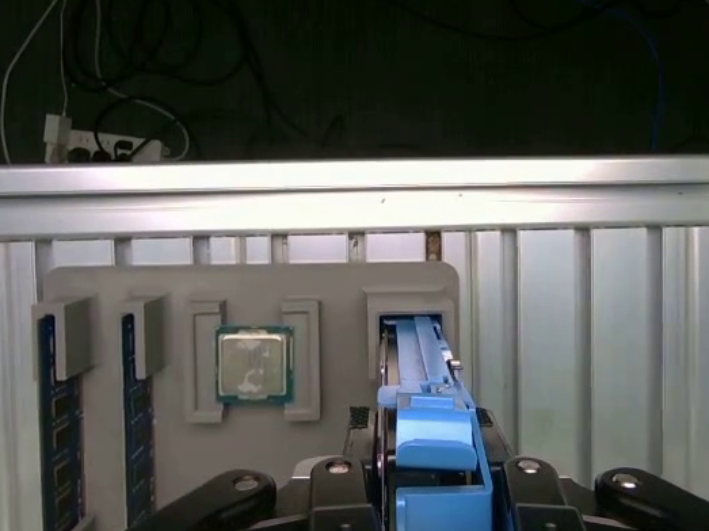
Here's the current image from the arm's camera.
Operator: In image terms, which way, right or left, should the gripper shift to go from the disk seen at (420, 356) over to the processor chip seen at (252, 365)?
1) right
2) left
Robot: 2) left
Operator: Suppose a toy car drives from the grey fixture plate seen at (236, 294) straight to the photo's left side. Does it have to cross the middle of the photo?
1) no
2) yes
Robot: 1) no
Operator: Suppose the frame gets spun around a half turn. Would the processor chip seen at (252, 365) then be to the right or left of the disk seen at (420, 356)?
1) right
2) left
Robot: 1) right
